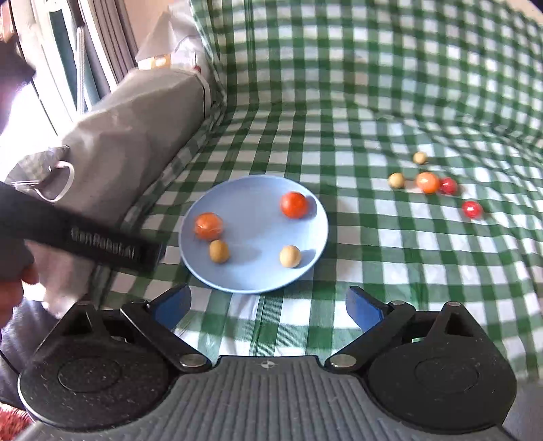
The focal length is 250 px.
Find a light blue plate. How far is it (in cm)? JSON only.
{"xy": [257, 281], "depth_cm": 29.8}
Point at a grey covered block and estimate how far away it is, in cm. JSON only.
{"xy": [135, 129], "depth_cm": 36.5}
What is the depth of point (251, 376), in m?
0.053
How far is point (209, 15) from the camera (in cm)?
47.2
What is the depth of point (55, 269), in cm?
23.6
